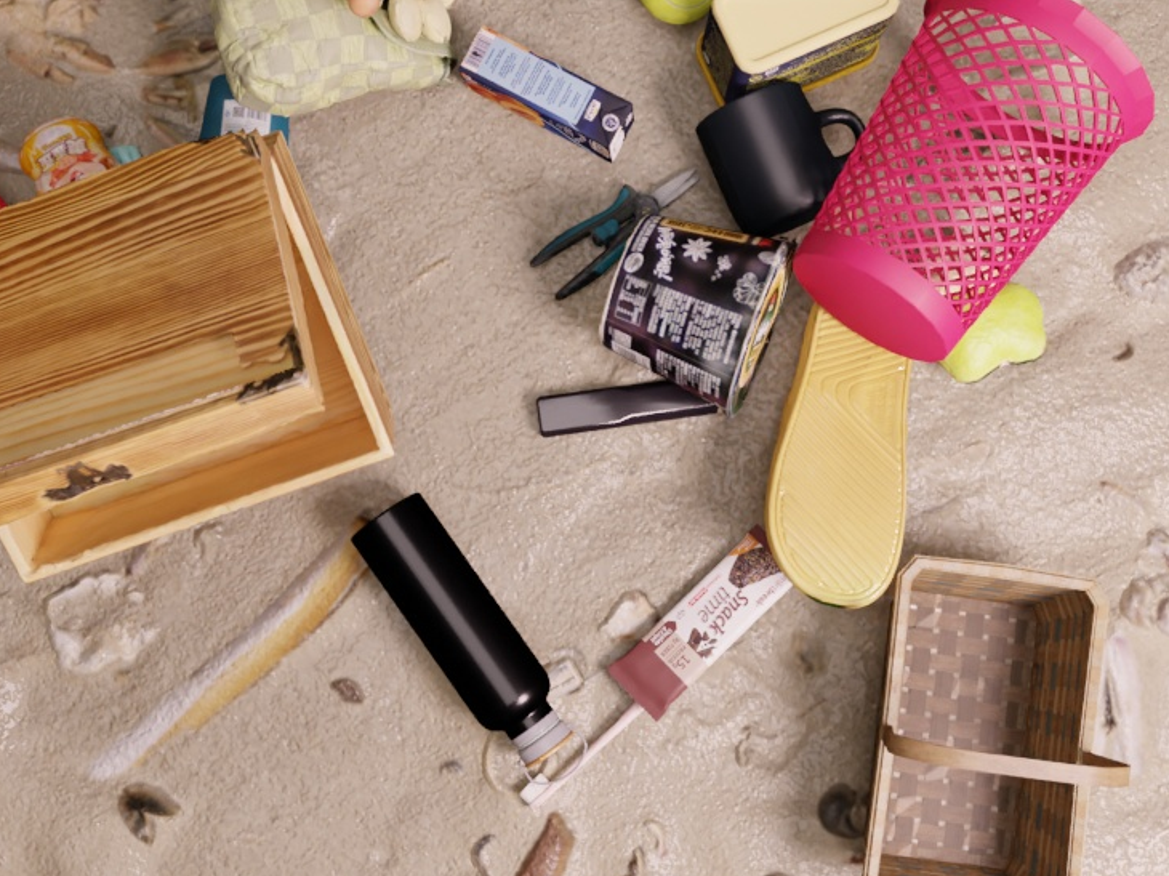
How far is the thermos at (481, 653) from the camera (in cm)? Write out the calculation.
Edges: (382, 511), (555, 758)
True span parallel to the image plane ≈ 21.9 cm
Span in the image = √((555 − 382)² + (758 − 511)²) = 302 px
Focal length ≈ 1470 px
Depth = focal length × true span / span in the image = 1470 × 21.9 / 302 = 106.6 cm
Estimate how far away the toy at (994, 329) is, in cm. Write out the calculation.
Edges: (1034, 293), (958, 383)
True span parallel to the image plane ≈ 8.9 cm
Span in the image = √((1034 − 958)² + (383 − 293)²) = 118 px
Depth = focal length × true span / span in the image = 1470 × 8.9 / 118 = 110.9 cm
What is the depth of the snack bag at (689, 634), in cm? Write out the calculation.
Edges: (629, 698), (773, 558)
True span parallel to the image plane ≈ 14.8 cm
Span in the image = √((773 − 629)² + (698 − 558)²) = 201 px
Depth = focal length × true span / span in the image = 1470 × 14.8 / 201 = 108.2 cm
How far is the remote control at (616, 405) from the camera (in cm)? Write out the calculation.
Edges: (538, 427), (714, 403)
True span parallel to the image plane ≈ 13.5 cm
Span in the image = √((714 − 538)² + (427 − 403)²) = 178 px
Depth = focal length × true span / span in the image = 1470 × 13.5 / 178 = 111.5 cm
